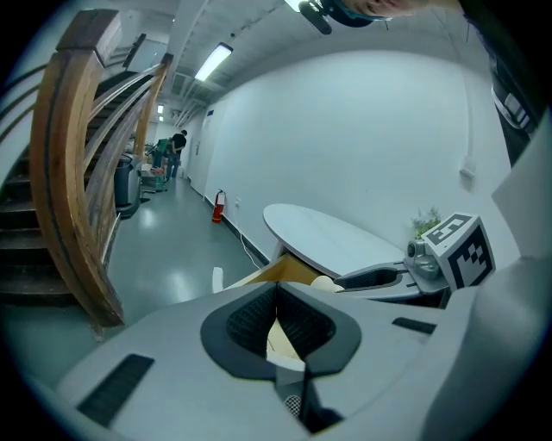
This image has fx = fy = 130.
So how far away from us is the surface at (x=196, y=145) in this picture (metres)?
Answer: around 3.02 m
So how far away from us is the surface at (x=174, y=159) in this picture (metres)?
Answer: around 3.51 m
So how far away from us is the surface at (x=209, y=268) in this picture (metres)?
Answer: around 1.09 m
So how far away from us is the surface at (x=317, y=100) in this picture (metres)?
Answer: around 0.85 m
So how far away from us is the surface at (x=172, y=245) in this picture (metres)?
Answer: around 1.15 m
